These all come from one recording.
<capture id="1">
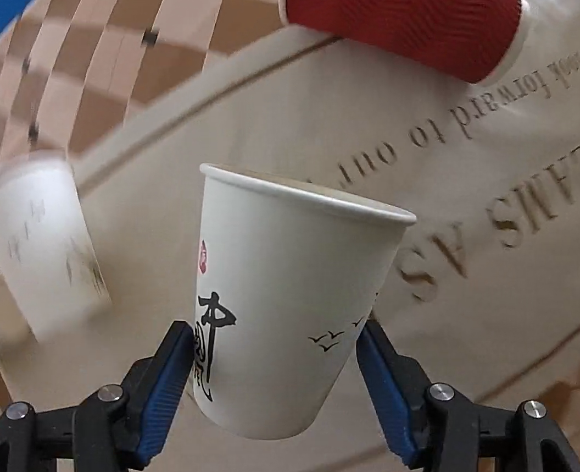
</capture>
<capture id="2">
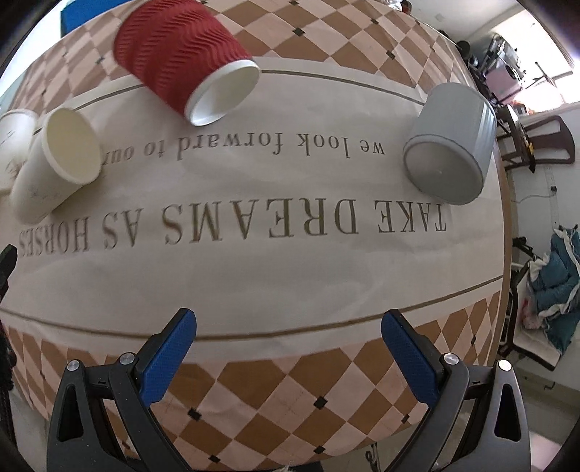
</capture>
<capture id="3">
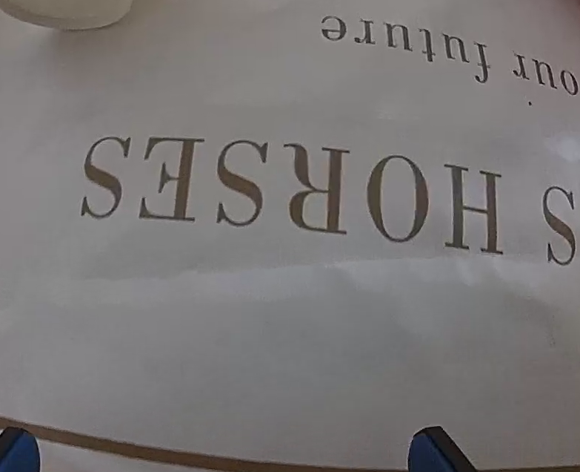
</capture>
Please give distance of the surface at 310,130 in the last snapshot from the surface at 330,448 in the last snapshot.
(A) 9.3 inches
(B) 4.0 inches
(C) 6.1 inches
B
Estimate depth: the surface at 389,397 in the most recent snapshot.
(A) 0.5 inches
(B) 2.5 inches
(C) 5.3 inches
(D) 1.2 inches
C
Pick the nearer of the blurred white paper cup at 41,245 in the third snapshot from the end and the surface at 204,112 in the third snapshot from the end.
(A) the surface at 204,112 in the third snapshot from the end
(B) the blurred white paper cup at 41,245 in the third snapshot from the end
B
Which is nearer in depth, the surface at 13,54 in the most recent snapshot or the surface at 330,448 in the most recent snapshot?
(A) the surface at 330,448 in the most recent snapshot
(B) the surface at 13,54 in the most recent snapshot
A
